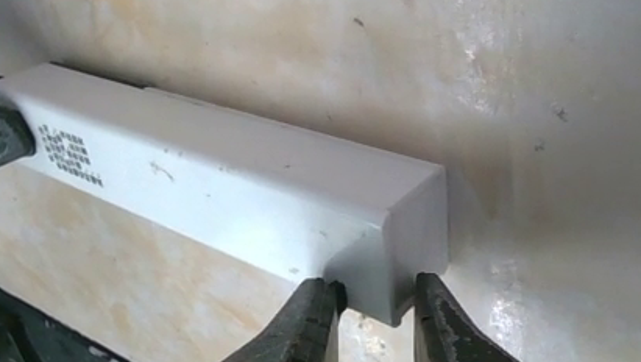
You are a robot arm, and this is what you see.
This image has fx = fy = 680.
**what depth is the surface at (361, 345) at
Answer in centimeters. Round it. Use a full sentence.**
The depth of the surface at (361, 345) is 20 centimeters.

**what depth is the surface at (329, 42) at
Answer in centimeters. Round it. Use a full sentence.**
The depth of the surface at (329, 42) is 15 centimeters.

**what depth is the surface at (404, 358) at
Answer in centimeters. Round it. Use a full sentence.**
The depth of the surface at (404, 358) is 18 centimeters.

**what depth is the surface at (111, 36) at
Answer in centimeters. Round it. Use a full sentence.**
The depth of the surface at (111, 36) is 21 centimeters.

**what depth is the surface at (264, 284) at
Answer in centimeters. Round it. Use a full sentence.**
The depth of the surface at (264, 284) is 22 centimeters.

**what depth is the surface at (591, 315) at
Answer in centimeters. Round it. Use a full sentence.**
The depth of the surface at (591, 315) is 13 centimeters.

